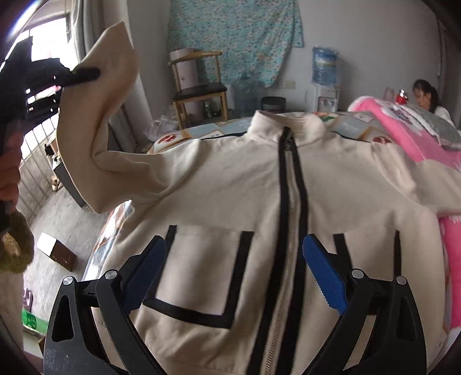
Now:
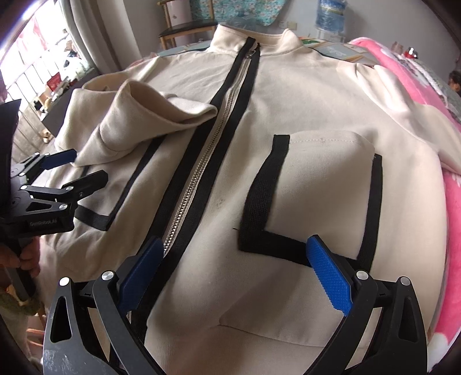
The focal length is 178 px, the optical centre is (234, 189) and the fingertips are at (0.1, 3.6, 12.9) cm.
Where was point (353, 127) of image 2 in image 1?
[380, 214]
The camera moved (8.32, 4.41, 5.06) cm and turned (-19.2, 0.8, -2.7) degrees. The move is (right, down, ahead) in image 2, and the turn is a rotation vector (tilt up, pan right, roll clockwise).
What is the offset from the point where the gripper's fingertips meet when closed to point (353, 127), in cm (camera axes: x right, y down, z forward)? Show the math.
In image 1: (380, 214)
Lens distortion: too large to triangulate
Depth by eye ≈ 14.4 cm
Right of the camera ≈ 12.2 cm
Down from the camera ≈ -6.3 cm
From the fingertips = (right, down, depth) - fingertips = (12.2, -6.3, 14.4) - (0.1, 3.6, 12.9) = (12.1, -9.9, 1.5) cm
Between the fingers? no
